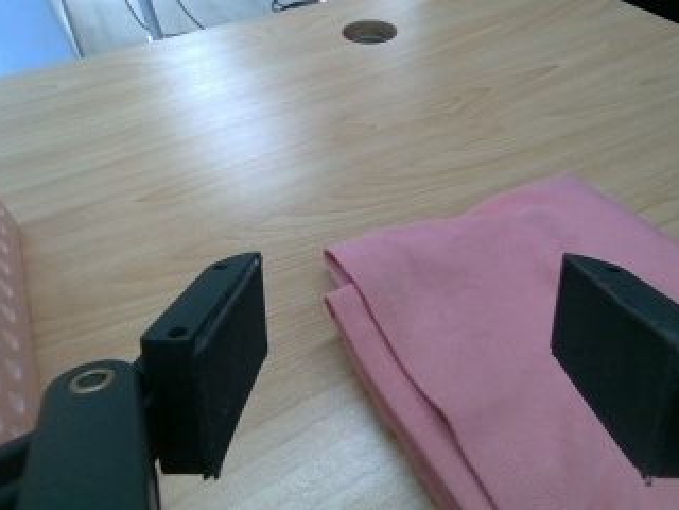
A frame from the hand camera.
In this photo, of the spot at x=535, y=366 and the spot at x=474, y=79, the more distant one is the spot at x=474, y=79.
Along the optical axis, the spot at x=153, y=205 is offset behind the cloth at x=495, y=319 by 9 centimetres.
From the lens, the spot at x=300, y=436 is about 18 centimetres away.
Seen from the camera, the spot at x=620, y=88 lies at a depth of 33 centimetres.
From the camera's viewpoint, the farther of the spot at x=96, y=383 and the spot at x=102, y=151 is the spot at x=102, y=151.
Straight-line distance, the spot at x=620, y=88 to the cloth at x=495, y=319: 26 centimetres.
